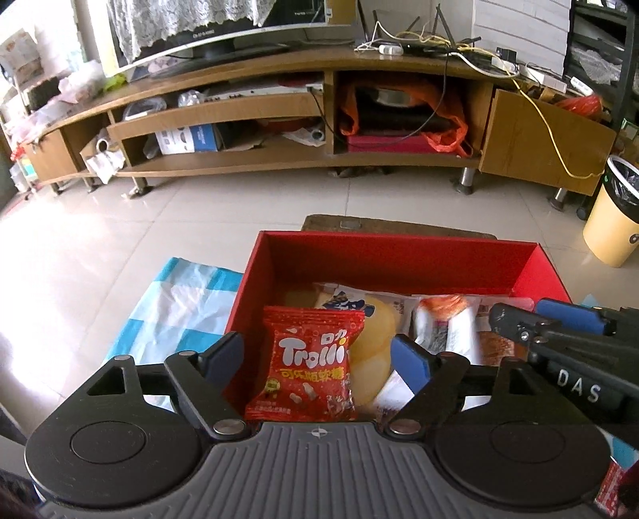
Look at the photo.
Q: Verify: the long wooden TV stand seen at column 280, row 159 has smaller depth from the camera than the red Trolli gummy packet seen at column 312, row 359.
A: No.
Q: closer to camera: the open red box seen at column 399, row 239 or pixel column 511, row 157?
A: The open red box seen at column 399, row 239.
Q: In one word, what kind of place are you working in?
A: Home
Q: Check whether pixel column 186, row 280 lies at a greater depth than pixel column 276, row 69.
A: No.
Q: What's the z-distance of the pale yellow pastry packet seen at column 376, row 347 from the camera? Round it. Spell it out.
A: Twenty-three centimetres.
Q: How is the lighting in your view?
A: Bright, with glare at the left
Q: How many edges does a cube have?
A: Twelve edges
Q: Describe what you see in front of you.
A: Your black gripper is over an open red box holding several packaged snacks. Behind it, a long wooden TV stand cluttered with cables, boxes and bags stands on a pale tiled floor. A yellowish bin with a black liner is on the right.
